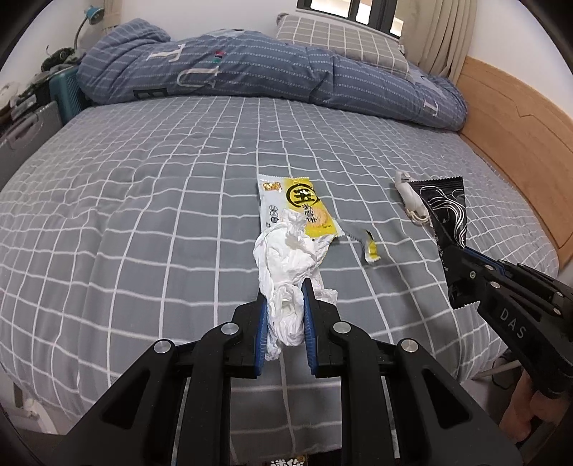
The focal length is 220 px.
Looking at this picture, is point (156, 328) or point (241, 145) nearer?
point (156, 328)

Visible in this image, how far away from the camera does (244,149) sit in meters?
0.36

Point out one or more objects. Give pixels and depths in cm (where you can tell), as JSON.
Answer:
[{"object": "crumpled white tissue", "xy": [287, 258], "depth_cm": 11.3}, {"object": "wooden headboard", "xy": [519, 143]}, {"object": "black wrapper", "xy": [446, 208], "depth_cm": 14.6}]

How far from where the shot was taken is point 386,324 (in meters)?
0.17

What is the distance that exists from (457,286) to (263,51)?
0.79 meters

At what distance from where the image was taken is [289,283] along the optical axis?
10.6cm

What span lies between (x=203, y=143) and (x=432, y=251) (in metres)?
0.42

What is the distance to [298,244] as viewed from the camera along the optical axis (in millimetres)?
118

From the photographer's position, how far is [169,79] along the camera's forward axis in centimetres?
55.1

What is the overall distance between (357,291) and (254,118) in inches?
19.09

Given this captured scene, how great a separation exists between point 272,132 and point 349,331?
0.46 metres

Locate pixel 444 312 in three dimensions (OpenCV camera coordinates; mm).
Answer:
(176, 85, 184)

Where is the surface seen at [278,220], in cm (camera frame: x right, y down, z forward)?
(-0.6, -1.7, 24.2)

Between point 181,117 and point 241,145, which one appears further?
point 181,117

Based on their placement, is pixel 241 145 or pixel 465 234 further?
pixel 241 145

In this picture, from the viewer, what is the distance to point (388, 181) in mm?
357

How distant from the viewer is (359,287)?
20.3 cm

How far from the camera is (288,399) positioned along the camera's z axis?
13.0cm
